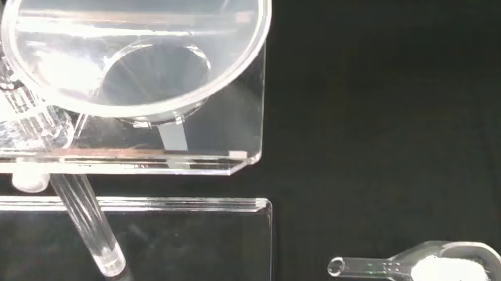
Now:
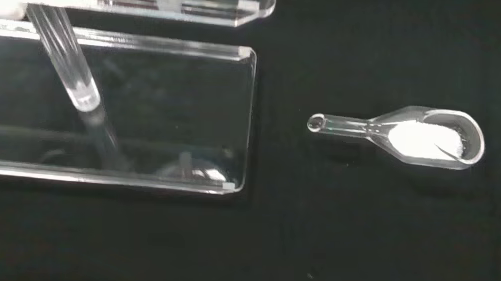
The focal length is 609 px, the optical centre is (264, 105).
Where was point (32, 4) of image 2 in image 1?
[54, 174]
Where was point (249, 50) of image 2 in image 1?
[265, 200]
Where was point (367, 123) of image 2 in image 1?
[386, 262]
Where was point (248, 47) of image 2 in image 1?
[264, 198]
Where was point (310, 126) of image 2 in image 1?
[330, 271]
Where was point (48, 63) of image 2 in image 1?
[76, 233]
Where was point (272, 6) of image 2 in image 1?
[258, 153]
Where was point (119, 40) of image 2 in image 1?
[142, 204]
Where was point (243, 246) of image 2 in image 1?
out of view
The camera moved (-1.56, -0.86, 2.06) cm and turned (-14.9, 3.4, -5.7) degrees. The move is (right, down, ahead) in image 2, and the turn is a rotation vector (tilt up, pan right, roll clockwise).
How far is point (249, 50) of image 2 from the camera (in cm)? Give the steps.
Same point in image 1: (265, 200)
Lens distortion: small
Without the rotation = (265, 200) rotated by (14.9, -3.4, 5.7) degrees = (227, 39)
Parallax in x = 227 - 249 = -22 px
Pixels from centre = 227 - 264 = -37 px
Depth = (focal length * move right - pixels from centre * move ahead) / parallax = (609 * (-1.56) - (-37) * 2.06) / (-22) = (-950.04 - (-76.22)) / (-22) = -873.82 / (-22) = 39.7 cm
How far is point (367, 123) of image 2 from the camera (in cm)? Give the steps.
Same point in image 1: (386, 262)
Lens distortion: small
Without the rotation = (386, 262) rotated by (14.9, -3.4, 5.7) degrees = (337, 109)
Parallax in x = 337 - 367 = -30 px
Pixels from centre = 337 - 264 = 73 px
Depth = (focal length * move right - pixels from centre * move ahead) / parallax = (609 * (-1.56) - 73 * 2.06) / (-30) = (-950.04 - 150.38) / (-30) = -1100.42 / (-30) = 36.7 cm
